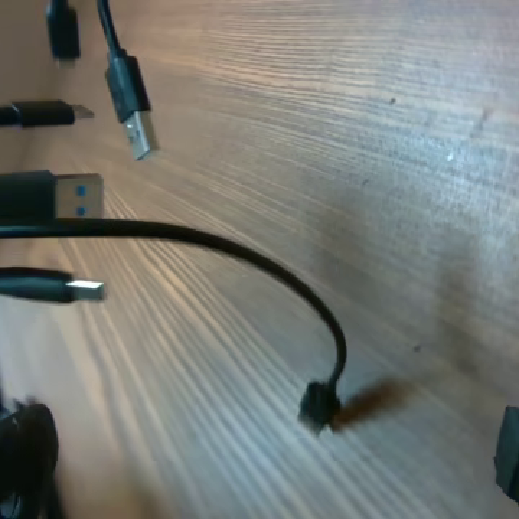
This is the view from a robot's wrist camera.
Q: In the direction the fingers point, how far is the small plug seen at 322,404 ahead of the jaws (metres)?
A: 0.082 metres
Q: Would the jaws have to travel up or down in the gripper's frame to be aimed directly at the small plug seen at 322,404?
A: down
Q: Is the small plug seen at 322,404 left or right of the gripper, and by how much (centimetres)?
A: 1.6 centimetres right
